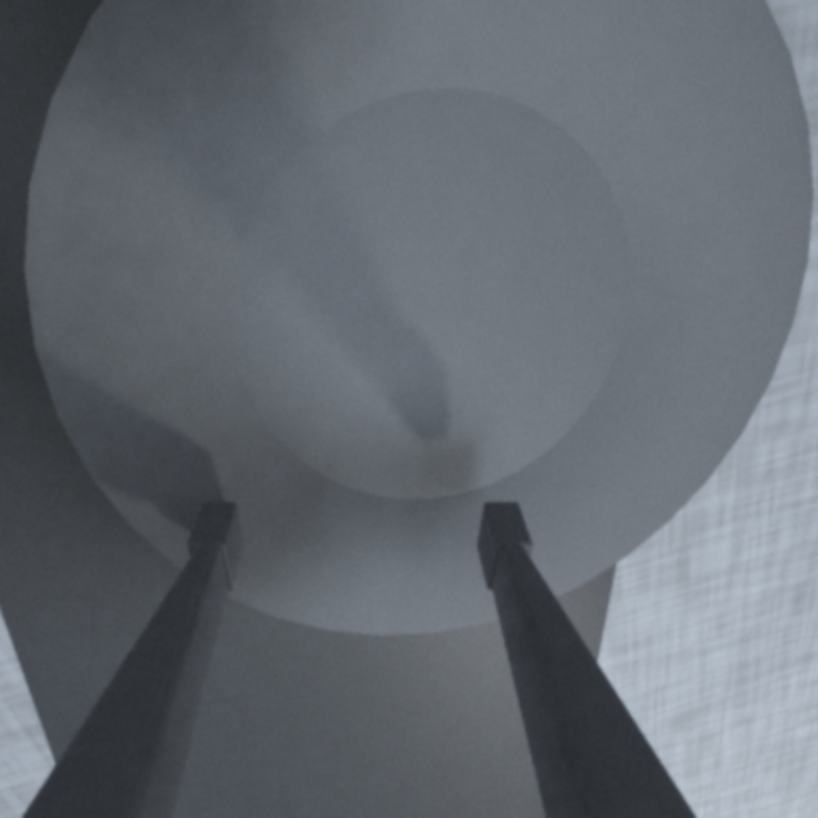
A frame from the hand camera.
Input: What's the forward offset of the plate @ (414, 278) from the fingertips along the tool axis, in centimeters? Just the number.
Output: 3.3
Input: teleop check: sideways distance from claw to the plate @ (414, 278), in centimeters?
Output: 1.5 to the right
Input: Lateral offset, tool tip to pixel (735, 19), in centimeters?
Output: 8.4 to the right
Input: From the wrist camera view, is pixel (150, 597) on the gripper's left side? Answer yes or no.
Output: yes
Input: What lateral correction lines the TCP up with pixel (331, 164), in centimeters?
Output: 0.6 to the left
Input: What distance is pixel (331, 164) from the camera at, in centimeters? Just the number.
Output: 12.8
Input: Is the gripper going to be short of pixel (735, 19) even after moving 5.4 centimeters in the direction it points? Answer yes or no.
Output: no
